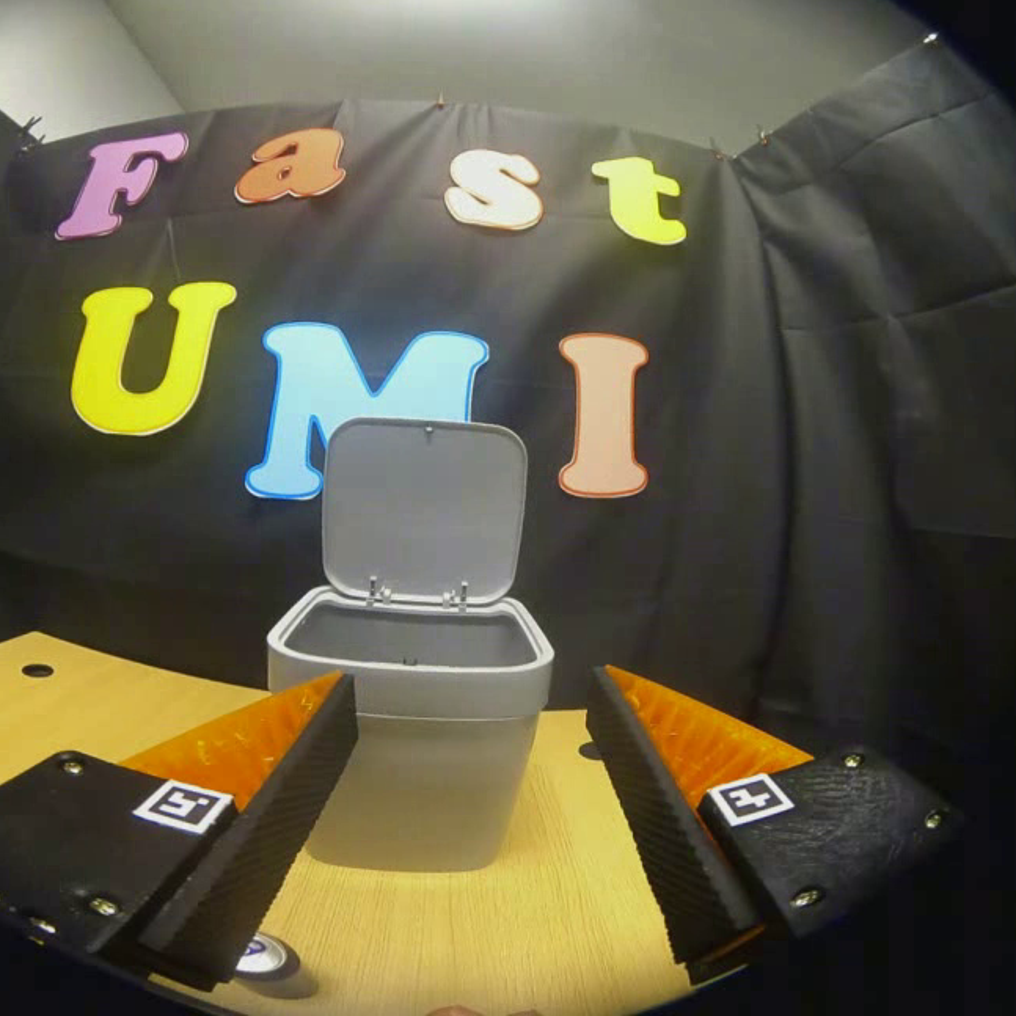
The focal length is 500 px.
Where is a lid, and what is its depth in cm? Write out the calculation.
Pixel: (427, 476)
Opposite edges: (323, 504), (522, 518)
Size in the image = sqrt((522 - 323)**2 + (518 - 504)**2) = 199 px
Physical size ~ 19.2 cm
Depth = focal length * physical size / size in the image = 500 * 19.2 / 199 = 48.2 cm
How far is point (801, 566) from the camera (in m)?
0.723
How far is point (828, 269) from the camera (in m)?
0.712
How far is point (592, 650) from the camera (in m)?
0.752
